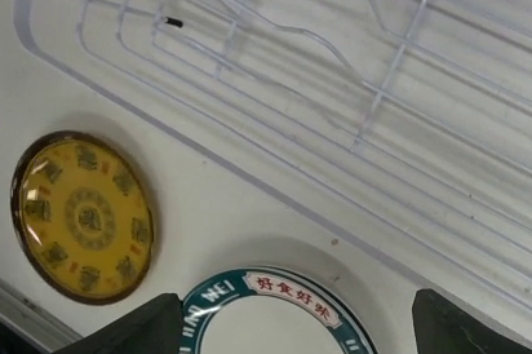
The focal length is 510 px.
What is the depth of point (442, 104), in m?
0.311
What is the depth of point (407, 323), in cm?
34.9
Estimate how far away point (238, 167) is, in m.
0.378
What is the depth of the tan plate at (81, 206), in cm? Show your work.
Real size ≈ 14.6 cm
Edges: (83, 135), (83, 301)
Size in pixels = 301 - 135 = 166 px
Depth = focal length · real size / size in pixels = 510 · 14.6 / 166 = 44.9 cm
